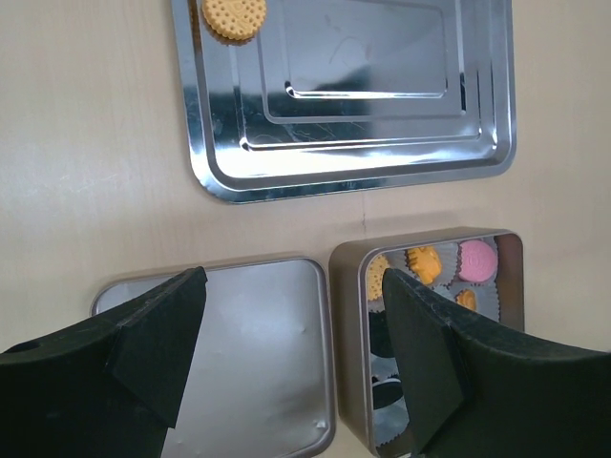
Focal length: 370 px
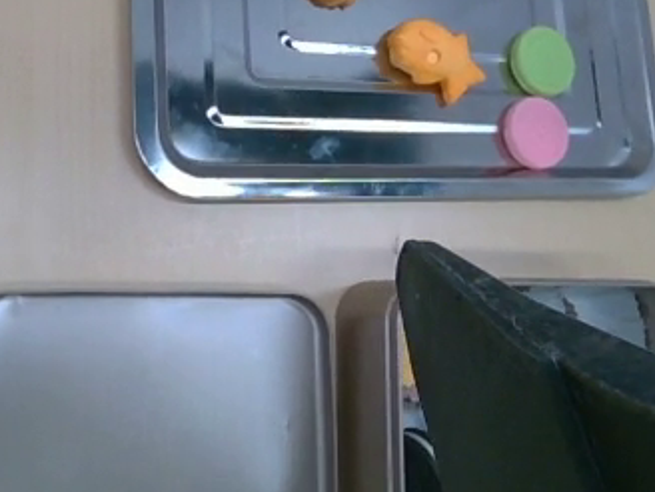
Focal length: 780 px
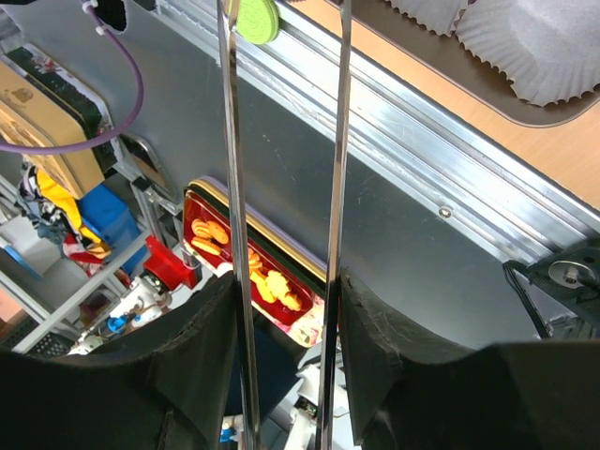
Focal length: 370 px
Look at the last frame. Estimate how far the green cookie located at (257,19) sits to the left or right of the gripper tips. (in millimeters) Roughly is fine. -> left by 28 millimetres
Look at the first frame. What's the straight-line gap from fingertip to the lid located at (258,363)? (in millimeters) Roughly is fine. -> 195 millimetres
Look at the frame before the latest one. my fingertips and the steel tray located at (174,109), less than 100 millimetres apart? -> no
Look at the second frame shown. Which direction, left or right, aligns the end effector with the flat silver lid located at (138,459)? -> left
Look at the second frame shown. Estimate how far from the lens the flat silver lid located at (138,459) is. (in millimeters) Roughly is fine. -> 372 millimetres
